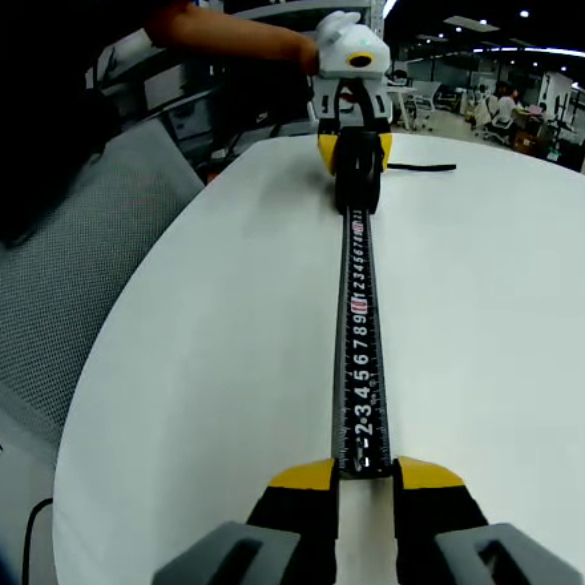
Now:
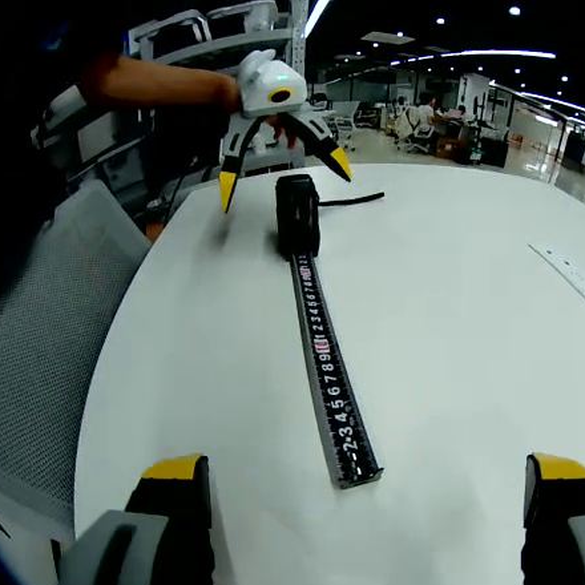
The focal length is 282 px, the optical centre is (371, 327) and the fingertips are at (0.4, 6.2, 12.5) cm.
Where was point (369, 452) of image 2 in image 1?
[384, 441]
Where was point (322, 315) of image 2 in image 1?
[367, 273]
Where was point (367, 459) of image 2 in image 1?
[380, 450]
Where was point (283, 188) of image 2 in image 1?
[347, 138]
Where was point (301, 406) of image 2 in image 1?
[320, 369]
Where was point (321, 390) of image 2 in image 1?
[345, 355]
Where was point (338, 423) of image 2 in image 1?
[356, 398]
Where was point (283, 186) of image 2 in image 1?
[347, 136]
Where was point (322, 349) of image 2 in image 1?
[358, 309]
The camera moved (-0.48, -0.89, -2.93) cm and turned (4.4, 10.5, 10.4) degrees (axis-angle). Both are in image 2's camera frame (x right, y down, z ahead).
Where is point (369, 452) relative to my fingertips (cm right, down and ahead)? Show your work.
Same point in image 1: (384, 441)
Lens distortion: too large to triangulate
Depth by eye ≈ 14.7 cm
Right of the camera ≈ -0.1 cm
Down from the camera ≈ 7.0 cm
From the fingertips = (right, down, depth) - fingertips = (-0.1, 7.0, 14.7) - (0.4, 6.2, 12.5) = (-0.5, 0.8, 2.2) cm
Would closing now pinch that exact spot? no
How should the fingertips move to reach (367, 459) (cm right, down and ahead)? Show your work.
Same point in image 1: (380, 450)
Lens distortion: too large to triangulate
Depth by eye ≈ 14.3 cm
Right of the camera ≈ -0.2 cm
Down from the camera ≈ 7.2 cm
From the fingertips = (right, down, depth) - fingertips = (-0.2, 7.2, 14.3) - (0.4, 6.2, 12.5) = (-0.6, 1.0, 1.8) cm
Would closing now pinch that exact spot? no
